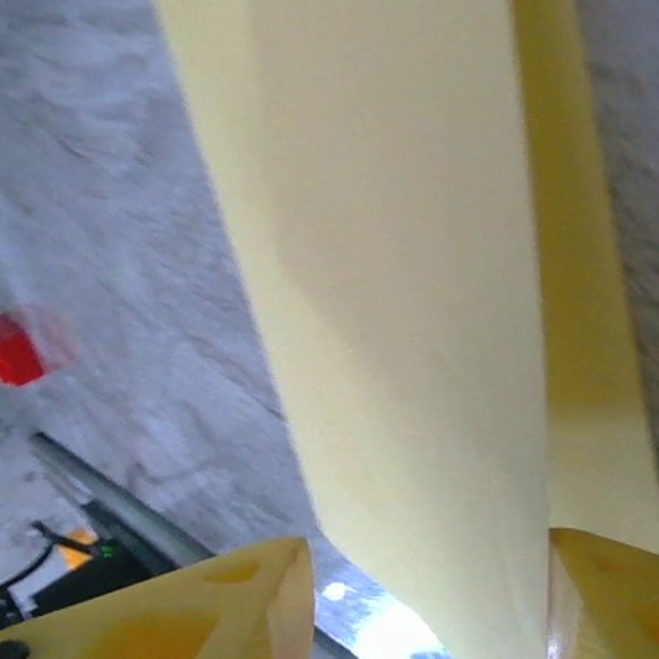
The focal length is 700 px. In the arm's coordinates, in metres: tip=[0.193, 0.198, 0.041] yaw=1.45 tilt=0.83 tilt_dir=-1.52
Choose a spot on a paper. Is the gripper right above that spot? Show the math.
Paper: pixel (380, 176)
Going straight down, the gripper lands at: (561, 456)
Error right in the image ≈ -0.038 m
Error up in the image ≈ 0.037 m
Image right, in the arm's axes = (cos(yaw), sin(yaw)) = (cos(1.45), sin(1.45)) = (0.121, 0.993)
Image up, in the arm's axes = (-sin(yaw), cos(yaw)) = (-0.993, 0.121)
Move = error right * image right + error up * image up = -0.038 * (0.121, 0.993) + 0.037 * (-0.993, 0.121) = (-0.041, -0.033) m
Goal = tip + move = (0.193, 0.198) + (-0.041, -0.033) = (0.152, 0.165) m
Distance to move = sqrt((-0.041)^2 + (-0.033)^2) = 0.053 m
Lined up (within 0.02 m)? 0.053 >= 0.02, so no
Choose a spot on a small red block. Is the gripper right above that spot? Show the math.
Small red block: pixel (8, 350)
Going straight down, the gripper lands at: (561, 456)
Error right in the image ≈ -0.380 m
Error up in the image ≈ -0.169 m, ignoring height (the point only appears above the landing spot because of the viewpoint)
Image right, in the arm's axes = (cos(yaw), sin(yaw)) = (cos(1.45), sin(1.45)) = (0.121, 0.993)
Image up, in the arm's axes = (-sin(yaw), cos(yaw)) = (-0.993, 0.121)
Move = error right * image right + error up * image up = -0.380 * (0.121, 0.993) + (-0.169) * (-0.993, 0.121) = (0.122, -0.398) m
Goal = tip + move = (0.193, 0.198) + (0.122, -0.398) = (0.315, -0.200) m
Distance to move = sqrt(0.122^2 + (-0.398)^2) = 0.416 m
Lined up (within 0.02 m)? 0.416 >= 0.02, so no
